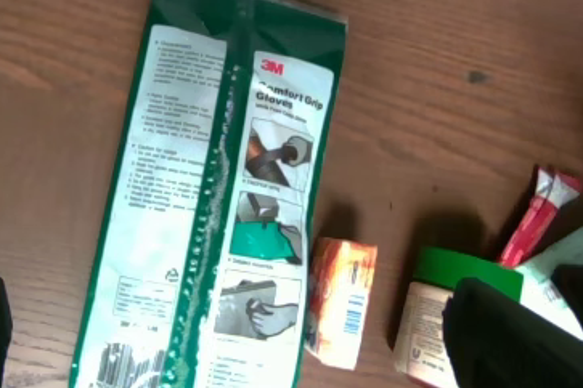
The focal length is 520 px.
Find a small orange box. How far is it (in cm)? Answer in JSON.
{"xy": [342, 258], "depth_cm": 32.3}
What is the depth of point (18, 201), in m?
0.352
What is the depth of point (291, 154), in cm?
33.9
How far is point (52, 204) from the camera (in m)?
0.354
